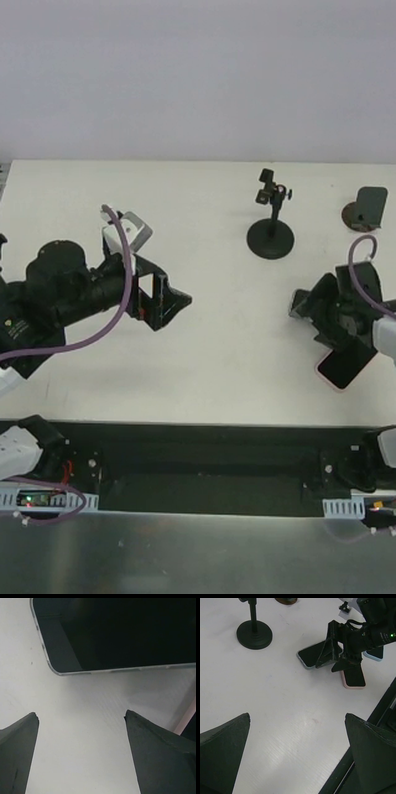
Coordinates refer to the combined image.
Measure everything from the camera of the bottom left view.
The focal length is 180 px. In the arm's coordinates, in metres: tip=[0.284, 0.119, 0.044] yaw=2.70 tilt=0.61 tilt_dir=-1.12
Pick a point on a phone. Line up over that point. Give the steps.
Phone: pixel (134, 620)
Where the gripper would land: (98, 697)
Gap right in the picture ≈ 0.029 m
Gap up in the picture ≈ 0.072 m
Picture right, in the arm's axes = (cos(yaw), sin(yaw)) = (cos(2.70), sin(2.70)) = (-0.904, 0.427)
Picture up, in the arm's axes = (-sin(yaw), cos(yaw)) = (-0.427, -0.904)
Move = gap right · picture right + gap up · picture up = 0.029 · (-0.904, 0.427) + 0.072 · (-0.427, -0.904) = (-0.057, -0.053) m
Goal = tip + move = (0.284, 0.119) + (-0.057, -0.053) = (0.227, 0.066) m
Distance to move = √((-0.057)² + (-0.053)²) = 0.078 m
Already lined up (within 0.02 m)? 0.078 ≥ 0.02, so no
